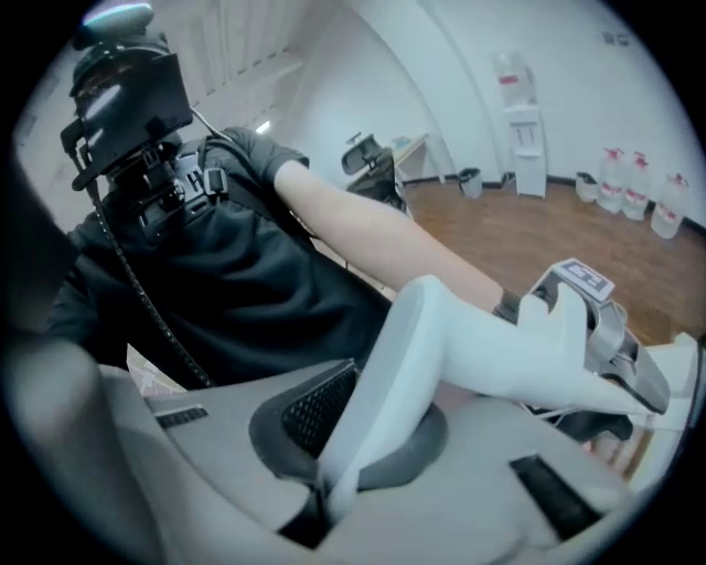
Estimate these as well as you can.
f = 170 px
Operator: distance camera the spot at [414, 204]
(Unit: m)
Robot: 2.221
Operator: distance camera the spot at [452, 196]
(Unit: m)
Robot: 1.774
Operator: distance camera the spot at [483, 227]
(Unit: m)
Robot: 1.288
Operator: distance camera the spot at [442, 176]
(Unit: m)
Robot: 2.005
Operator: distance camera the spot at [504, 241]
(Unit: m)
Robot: 1.088
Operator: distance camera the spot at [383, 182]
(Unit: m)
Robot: 1.226
